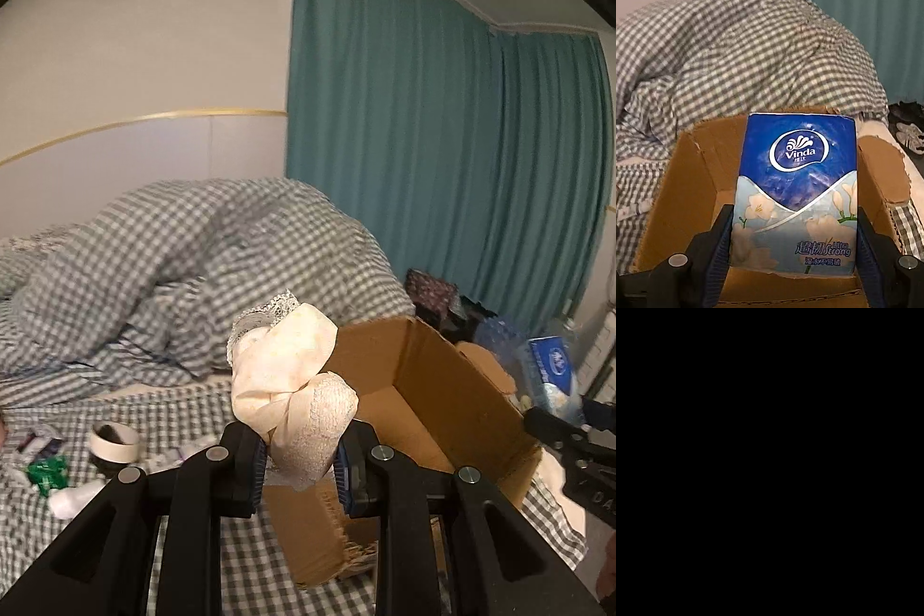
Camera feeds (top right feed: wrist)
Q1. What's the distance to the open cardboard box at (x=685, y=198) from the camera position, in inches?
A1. about 12.9 in

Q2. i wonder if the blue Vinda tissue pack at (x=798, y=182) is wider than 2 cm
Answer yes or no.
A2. yes

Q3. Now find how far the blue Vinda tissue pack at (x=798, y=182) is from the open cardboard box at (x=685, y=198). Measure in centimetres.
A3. about 27.5 cm

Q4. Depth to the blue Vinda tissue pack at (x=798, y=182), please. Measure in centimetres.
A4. about 10.6 cm

